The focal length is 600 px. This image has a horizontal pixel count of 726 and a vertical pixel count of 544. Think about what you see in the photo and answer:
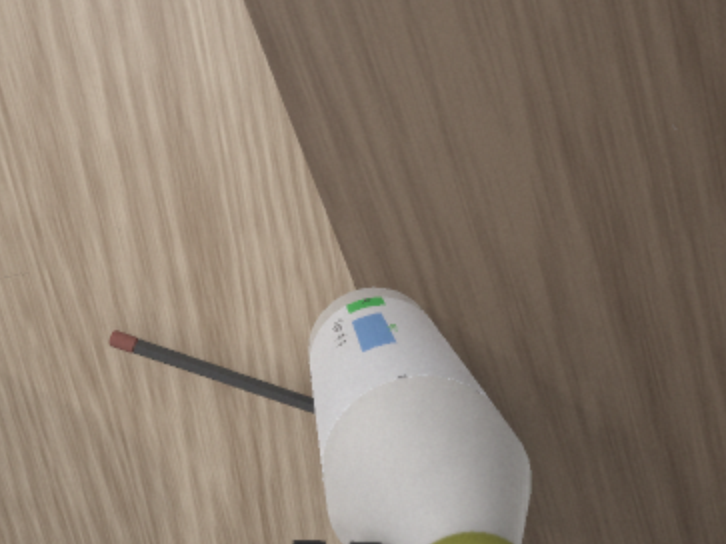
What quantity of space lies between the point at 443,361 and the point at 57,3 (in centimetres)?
19.7

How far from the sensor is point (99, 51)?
23.2 centimetres

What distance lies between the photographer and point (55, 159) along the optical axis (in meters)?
0.239

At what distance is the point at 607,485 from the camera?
313 mm

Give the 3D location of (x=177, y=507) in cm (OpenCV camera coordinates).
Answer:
(-9.2, 11.6, 28.6)

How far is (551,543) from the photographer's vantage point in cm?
31.8

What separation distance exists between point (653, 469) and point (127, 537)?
0.266m

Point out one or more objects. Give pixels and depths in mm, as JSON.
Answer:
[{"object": "bottle", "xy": [429, 485], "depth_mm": 146}, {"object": "pencil", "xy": [211, 371], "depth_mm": 264}]

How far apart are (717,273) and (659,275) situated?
2.7 centimetres

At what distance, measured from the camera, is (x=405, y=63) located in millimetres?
248

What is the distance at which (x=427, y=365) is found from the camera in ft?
0.615

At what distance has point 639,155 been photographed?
271mm

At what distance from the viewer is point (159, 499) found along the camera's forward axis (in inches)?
11.19

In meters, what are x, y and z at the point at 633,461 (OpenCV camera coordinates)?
(0.134, 0.095, 0.311)
